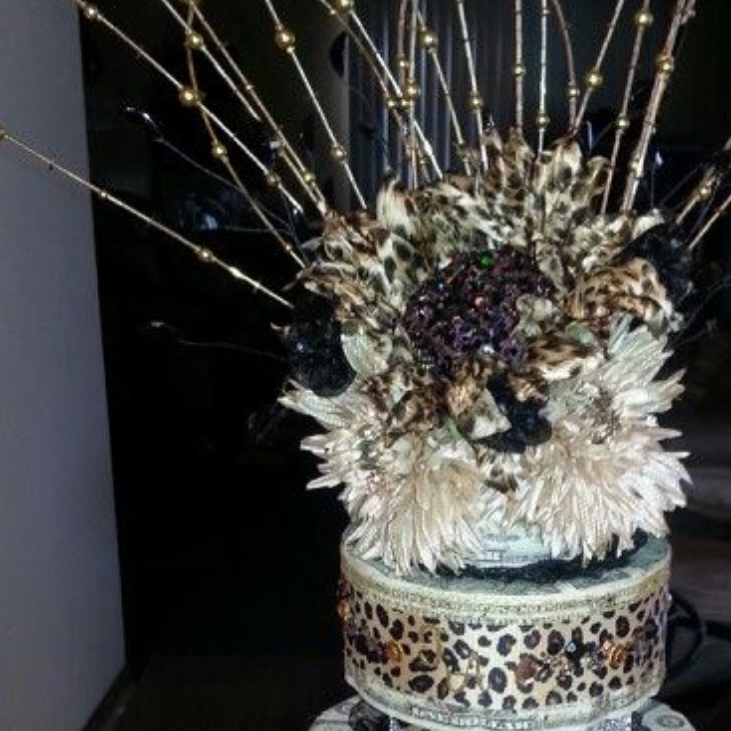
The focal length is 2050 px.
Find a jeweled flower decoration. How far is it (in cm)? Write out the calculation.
Location: (498, 363)
Opposite edges: (479, 558), (514, 136)
Size in the image = √((514 − 479)² + (558 − 136)²) = 423 px
True size ≈ 24.3 cm
Distance = focal length × true size / size in the image = 2050 × 24.3 / 423 = 117.8 cm
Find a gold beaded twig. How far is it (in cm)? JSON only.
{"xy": [210, 38], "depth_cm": 130.7}
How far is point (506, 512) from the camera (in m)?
1.188
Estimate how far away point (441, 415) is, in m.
1.153
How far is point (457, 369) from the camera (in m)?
1.130
